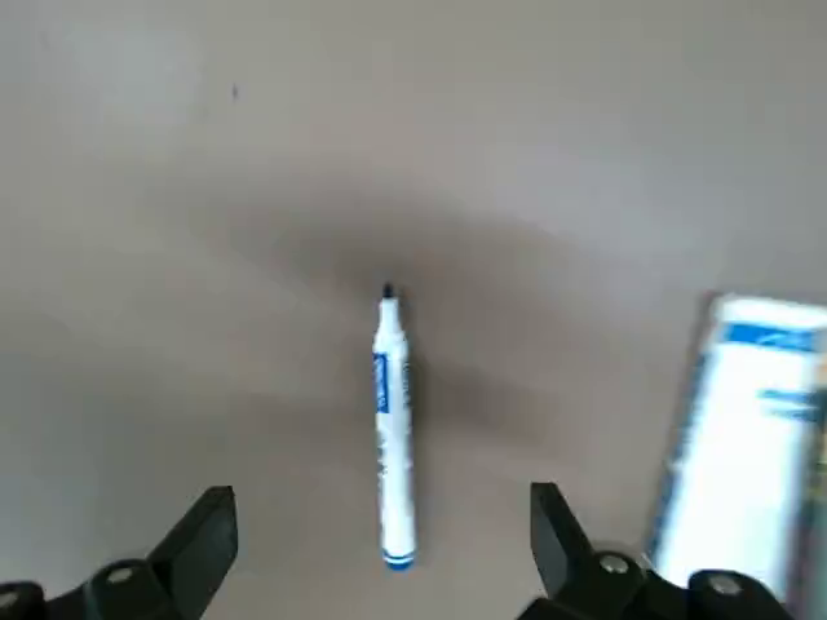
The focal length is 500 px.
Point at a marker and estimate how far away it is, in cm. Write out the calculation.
Position in the image: (397, 536)
Edge pixels: (387, 284), (399, 569)
Span in pixels = sqrt((399 - 387)^2 + (569 - 284)^2) = 285 px
True span: about 13.8 cm
Depth = focal length * true span / span in pixels = 500 * 13.8 / 285 = 24.2 cm
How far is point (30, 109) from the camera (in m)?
0.252
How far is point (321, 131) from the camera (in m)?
0.228
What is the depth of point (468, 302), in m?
0.227
